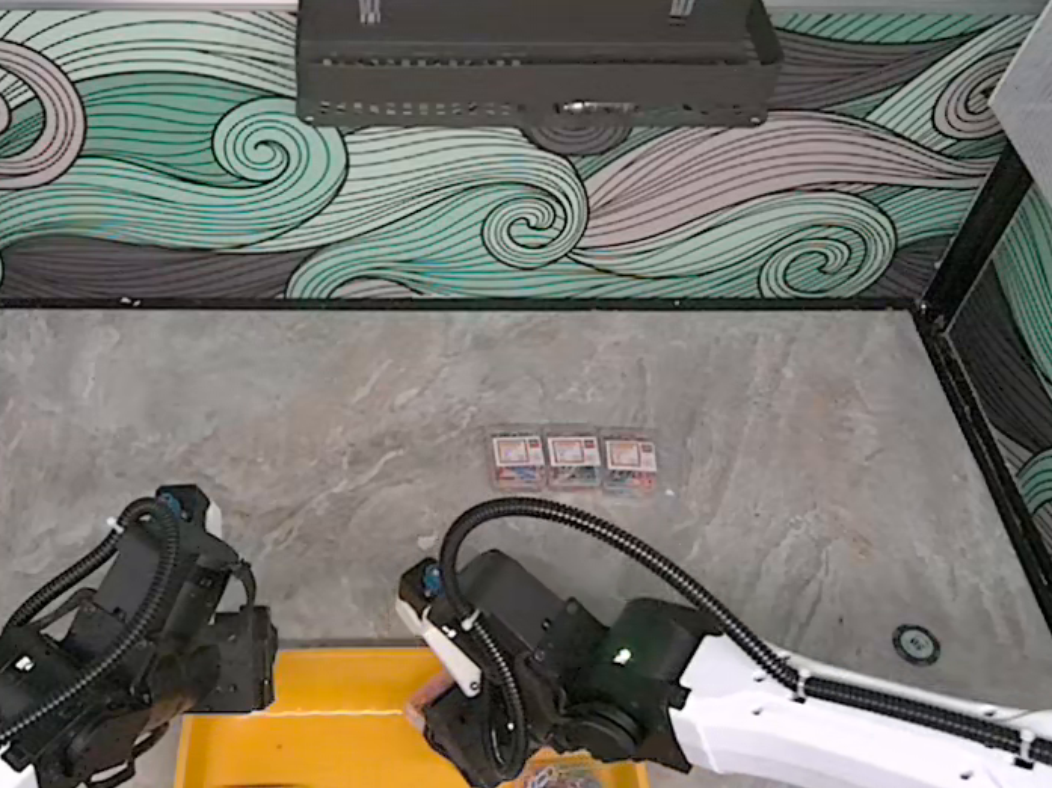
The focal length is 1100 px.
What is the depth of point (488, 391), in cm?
116.1
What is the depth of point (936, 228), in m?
1.198
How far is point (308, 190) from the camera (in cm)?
117.4
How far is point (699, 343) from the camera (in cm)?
120.2
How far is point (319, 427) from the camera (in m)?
1.132
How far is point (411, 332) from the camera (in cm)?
122.4
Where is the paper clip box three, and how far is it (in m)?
(574, 461), 1.071 m
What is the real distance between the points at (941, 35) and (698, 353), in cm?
38.1
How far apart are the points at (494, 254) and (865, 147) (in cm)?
39.7
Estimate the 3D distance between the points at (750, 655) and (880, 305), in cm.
85.5
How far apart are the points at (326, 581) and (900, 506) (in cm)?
56.2
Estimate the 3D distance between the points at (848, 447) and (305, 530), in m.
0.555
